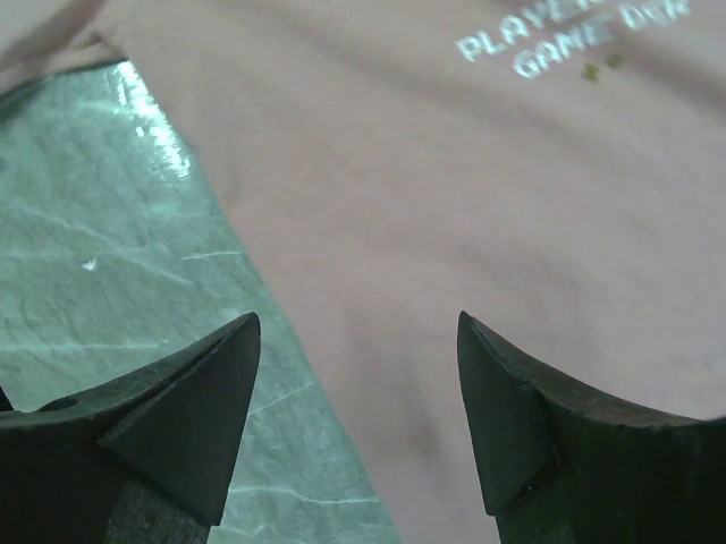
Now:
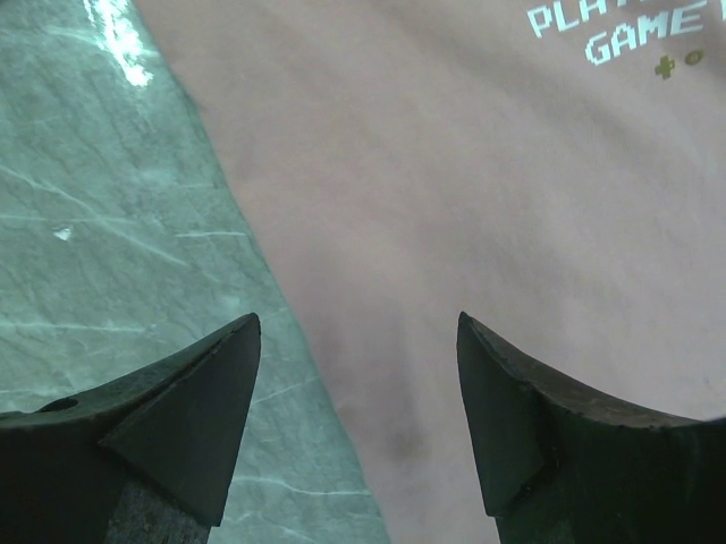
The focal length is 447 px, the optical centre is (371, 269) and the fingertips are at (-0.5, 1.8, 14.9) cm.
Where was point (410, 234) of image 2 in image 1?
[383, 239]
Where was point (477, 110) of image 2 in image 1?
[427, 127]
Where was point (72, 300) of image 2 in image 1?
[97, 323]
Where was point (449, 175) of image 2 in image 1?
[411, 184]
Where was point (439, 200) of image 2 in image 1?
[405, 206]
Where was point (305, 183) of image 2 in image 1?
[286, 203]
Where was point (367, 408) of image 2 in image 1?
[367, 410]
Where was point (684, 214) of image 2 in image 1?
[642, 200]
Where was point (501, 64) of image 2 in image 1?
[442, 86]
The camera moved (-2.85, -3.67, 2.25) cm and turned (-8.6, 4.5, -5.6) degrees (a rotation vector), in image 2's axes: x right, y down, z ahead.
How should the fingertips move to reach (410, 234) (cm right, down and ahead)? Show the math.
In image 1: (383, 239)
Lens distortion: small
Corrected for the turn = (383, 239) rotated by (8.6, -4.5, 5.6) degrees = (354, 170)
Parallax in y = 170 − 234 = -64 px
Pixels from centre = 170 − 269 = -99 px
Depth = (focal length × move down − pixels from centre × move ahead) / parallax = (447 × (-3.67) − (-99) × 2.25) / (-64) = (-1640.49 − (-222.75)) / (-64) = -1417.74 / (-64) = 22.2 cm
Right of the camera = (x − centre x) × depth / focal length = (410 − 371) × 22.2 / 447 = 1.9 cm
Down from the camera = (y − centre y) × depth / focal length = (234 − 269) × 22.2 / 447 = -1.7 cm
Offset = (right, down, depth) − fingertips = (1.9, -1.7, 22.2) − (-0.5, 1.8, 14.9) = (2.4, -3.5, 7.3) cm
If I closed now, would that point be between the fingertips? no
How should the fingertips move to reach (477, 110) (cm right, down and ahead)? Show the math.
In image 1: (427, 127)
Lens distortion: small
Corrected for the turn = (427, 127) rotated by (8.6, -4.5, 5.6) degrees = (412, 55)
Parallax in x = 412 − 477 = -65 px
Pixels from centre = 412 − 371 = 41 px
Depth = (focal length × move right − pixels from centre × move ahead) / parallax = (447 × (-2.85) − 41 × 2.25) / (-65) = (-1273.95 − 92.25) / (-65) = -1366.2 / (-65) = 21.0 cm
Right of the camera = (x − centre x) × depth / focal length = (477 − 371) × 21.0 / 447 = 5.0 cm
Down from the camera = (y − centre y) × depth / focal length = (110 − 269) × 21.0 / 447 = -7.5 cm
Offset = (right, down, depth) − fingertips = (5.0, -7.5, 21.0) − (-0.5, 1.8, 14.9) = (5.5, -9.3, 6.1) cm
If I closed now, would that point be between the fingertips? no
